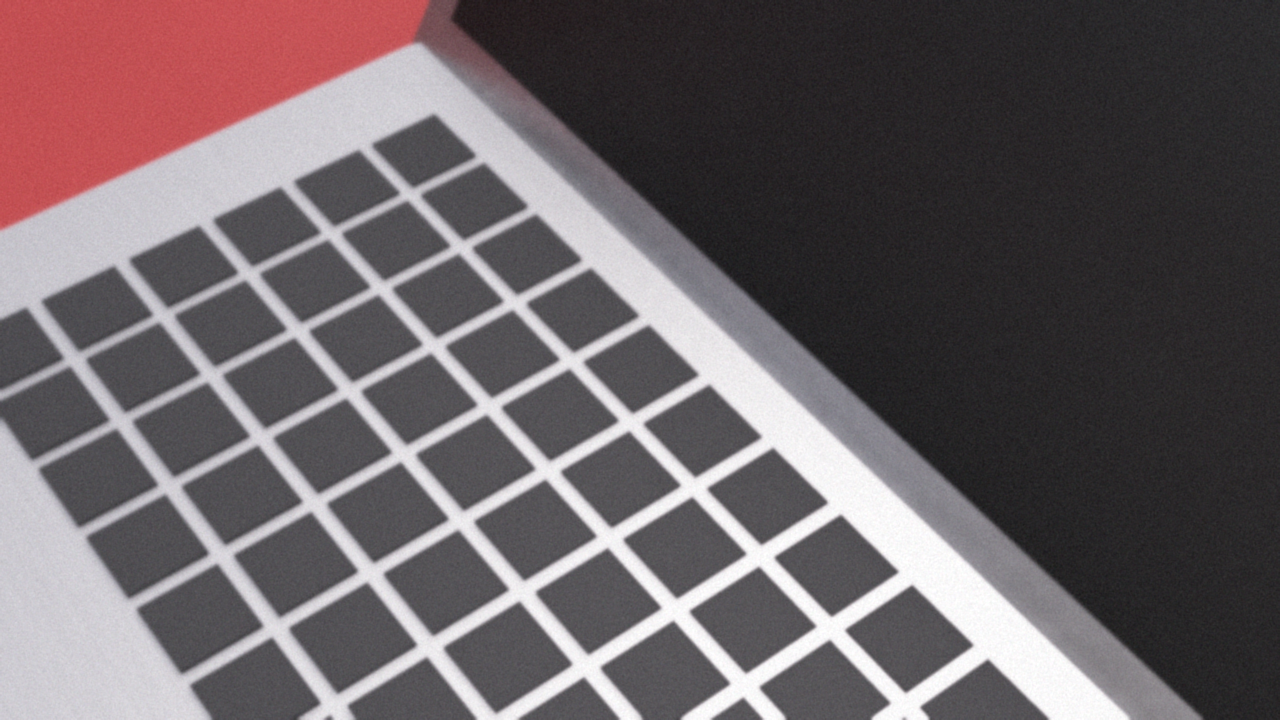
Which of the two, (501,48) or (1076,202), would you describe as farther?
(501,48)

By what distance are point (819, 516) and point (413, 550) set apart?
73 millimetres

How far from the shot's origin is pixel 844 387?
0.362 meters

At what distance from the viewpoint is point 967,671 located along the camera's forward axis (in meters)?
0.330

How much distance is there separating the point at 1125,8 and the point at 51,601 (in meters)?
0.207

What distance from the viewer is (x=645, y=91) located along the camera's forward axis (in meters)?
0.392

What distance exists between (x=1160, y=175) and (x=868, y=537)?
0.082 meters

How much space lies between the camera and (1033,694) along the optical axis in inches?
12.95

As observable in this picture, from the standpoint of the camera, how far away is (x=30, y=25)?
46.0 centimetres

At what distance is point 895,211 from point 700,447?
0.184ft

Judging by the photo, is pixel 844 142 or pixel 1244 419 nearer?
pixel 1244 419

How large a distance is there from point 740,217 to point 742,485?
54mm

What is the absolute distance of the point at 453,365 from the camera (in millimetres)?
376

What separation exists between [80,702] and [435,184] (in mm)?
134

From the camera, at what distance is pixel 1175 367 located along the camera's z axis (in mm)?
316

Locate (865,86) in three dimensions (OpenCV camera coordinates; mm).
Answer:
(41, -50, 355)

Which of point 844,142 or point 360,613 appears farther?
point 844,142

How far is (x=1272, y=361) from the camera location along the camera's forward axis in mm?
305

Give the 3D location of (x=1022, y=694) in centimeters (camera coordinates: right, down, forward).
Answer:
(6.4, 5.6, 32.8)

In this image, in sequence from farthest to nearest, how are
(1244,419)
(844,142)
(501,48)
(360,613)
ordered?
(501,48) → (844,142) → (360,613) → (1244,419)

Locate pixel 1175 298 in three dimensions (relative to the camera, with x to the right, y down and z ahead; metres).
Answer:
(0.086, -0.010, 0.316)

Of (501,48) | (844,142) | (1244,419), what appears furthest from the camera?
(501,48)

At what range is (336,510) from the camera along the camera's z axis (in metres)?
0.351
